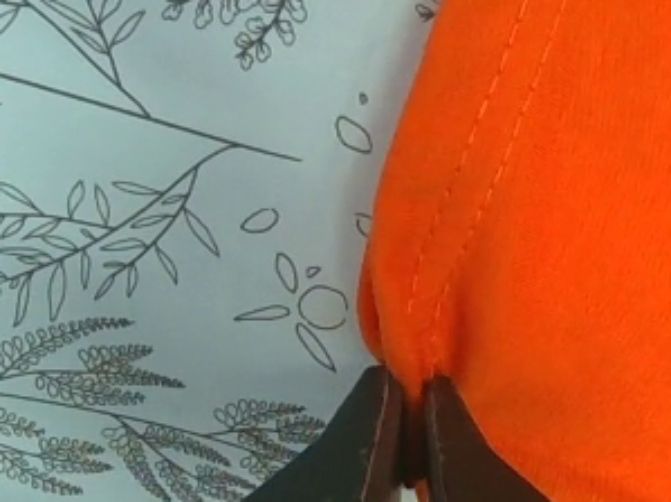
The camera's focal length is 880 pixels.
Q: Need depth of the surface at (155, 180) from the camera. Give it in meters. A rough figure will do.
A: The depth is 0.14 m.
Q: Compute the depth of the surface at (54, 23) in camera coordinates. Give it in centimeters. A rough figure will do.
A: Close to 14 cm.
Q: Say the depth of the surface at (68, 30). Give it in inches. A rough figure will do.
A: 5 in or so.
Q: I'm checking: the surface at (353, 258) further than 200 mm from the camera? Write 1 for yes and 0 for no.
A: 0
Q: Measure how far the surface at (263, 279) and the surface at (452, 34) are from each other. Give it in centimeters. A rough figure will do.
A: It's about 5 cm.
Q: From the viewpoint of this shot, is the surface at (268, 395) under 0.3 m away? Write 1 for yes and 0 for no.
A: 1
